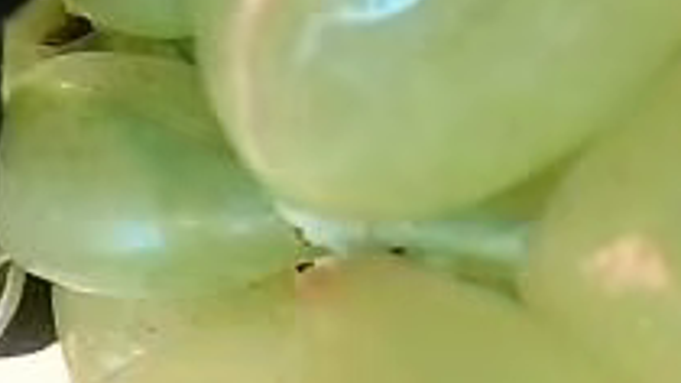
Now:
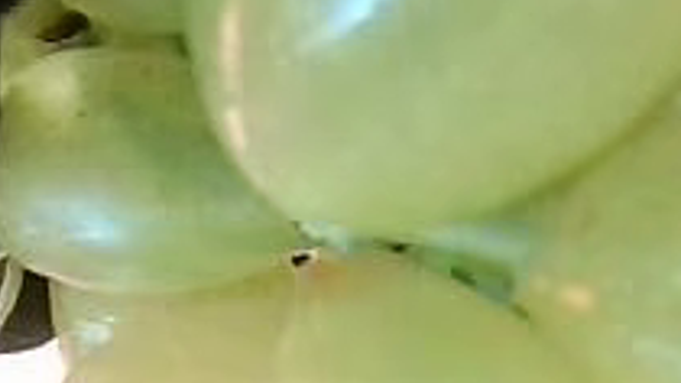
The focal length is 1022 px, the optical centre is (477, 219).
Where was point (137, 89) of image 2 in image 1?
moved
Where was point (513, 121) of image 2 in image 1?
moved
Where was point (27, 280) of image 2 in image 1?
on the gripper
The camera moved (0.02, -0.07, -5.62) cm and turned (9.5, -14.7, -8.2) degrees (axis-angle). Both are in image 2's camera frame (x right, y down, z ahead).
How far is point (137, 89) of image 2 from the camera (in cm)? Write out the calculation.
In image 1: it moved, so can't triangulate
Depth by eye ≈ 8.0 cm
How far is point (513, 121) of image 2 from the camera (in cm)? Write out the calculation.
In image 1: it moved, so can't triangulate
Depth by eye ≈ 6.1 cm
